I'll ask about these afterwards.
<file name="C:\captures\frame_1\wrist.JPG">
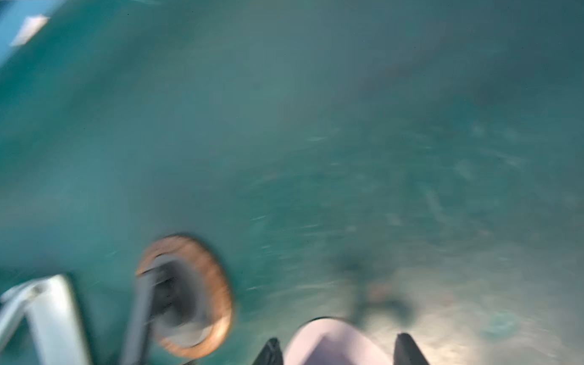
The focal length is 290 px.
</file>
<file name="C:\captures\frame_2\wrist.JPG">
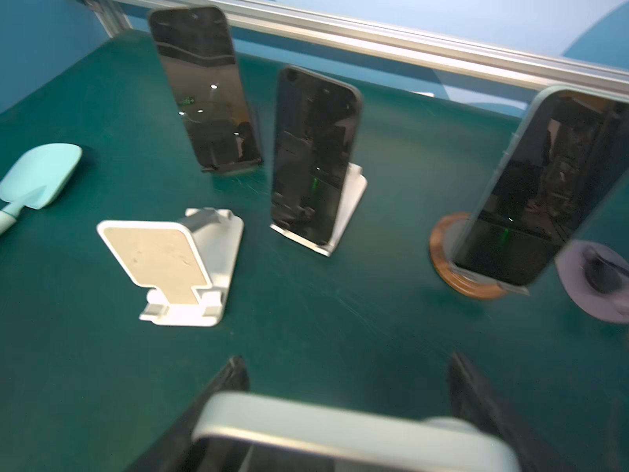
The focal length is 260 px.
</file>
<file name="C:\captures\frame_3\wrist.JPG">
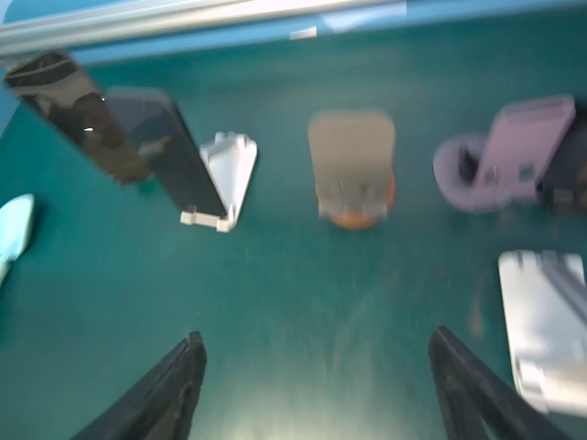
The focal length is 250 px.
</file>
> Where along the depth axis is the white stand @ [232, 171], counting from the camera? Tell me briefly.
Depth: 33.2 cm.
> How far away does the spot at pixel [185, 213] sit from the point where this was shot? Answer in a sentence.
It's 31.5 cm away.
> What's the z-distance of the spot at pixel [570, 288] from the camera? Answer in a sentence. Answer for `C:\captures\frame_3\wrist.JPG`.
That's 18.1 cm.
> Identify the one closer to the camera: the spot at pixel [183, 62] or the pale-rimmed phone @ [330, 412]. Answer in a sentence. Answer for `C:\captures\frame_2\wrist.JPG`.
I'd say the pale-rimmed phone @ [330, 412].
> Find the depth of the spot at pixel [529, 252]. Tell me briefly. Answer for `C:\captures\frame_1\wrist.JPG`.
About 13.1 cm.
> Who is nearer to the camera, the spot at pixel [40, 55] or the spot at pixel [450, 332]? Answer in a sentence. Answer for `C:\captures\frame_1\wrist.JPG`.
The spot at pixel [450, 332] is nearer the lens.
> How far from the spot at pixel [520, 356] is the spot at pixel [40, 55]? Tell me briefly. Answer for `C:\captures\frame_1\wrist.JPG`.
Best guess: 42.9 cm.
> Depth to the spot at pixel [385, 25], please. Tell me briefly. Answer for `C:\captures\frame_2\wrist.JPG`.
Roughly 34.4 cm from the viewpoint.
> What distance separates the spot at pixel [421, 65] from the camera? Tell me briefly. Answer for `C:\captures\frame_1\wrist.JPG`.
Maybe 14.7 cm.
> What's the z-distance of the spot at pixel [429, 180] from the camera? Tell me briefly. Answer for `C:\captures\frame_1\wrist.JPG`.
Looks like 15.0 cm.
